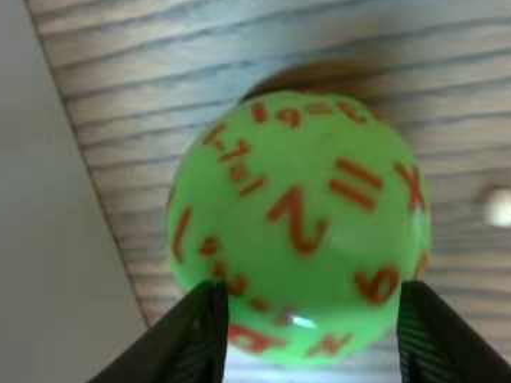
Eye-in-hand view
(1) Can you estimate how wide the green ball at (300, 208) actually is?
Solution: 5.8 cm
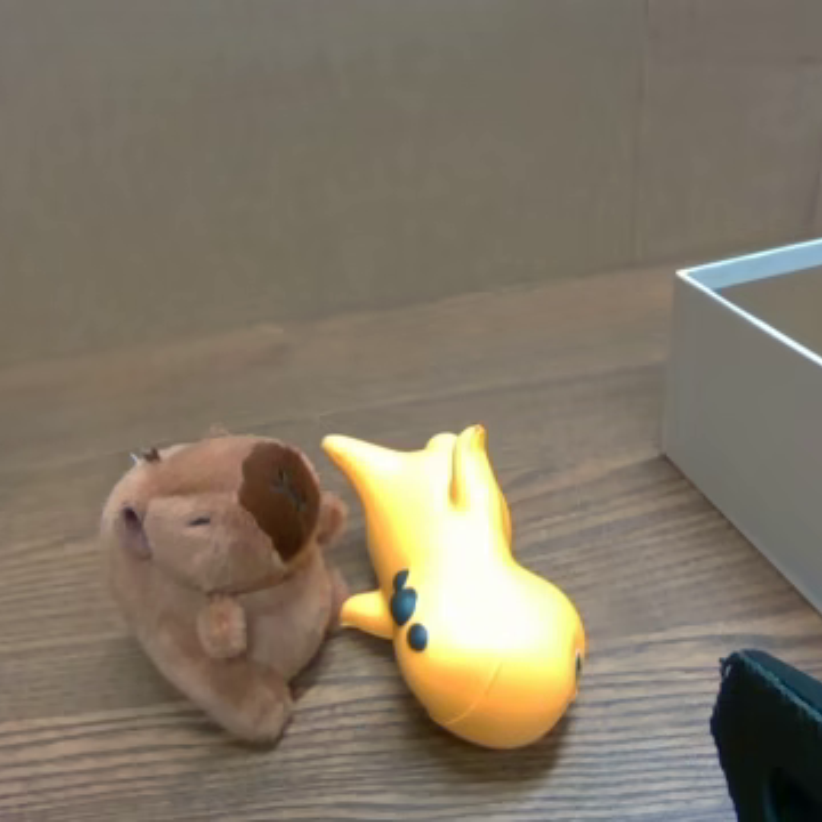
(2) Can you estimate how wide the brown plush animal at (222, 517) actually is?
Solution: 9.8 cm
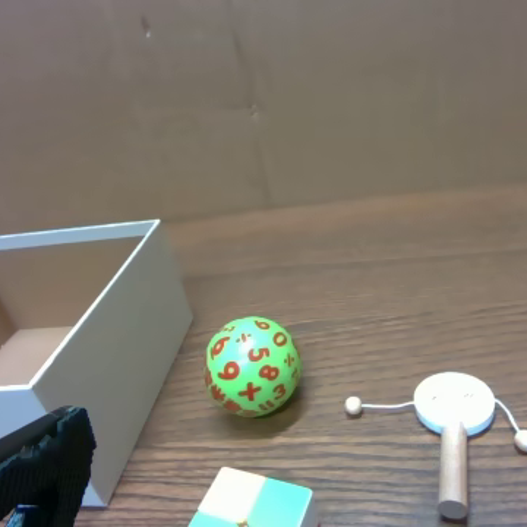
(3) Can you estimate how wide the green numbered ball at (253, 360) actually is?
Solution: 6.2 cm
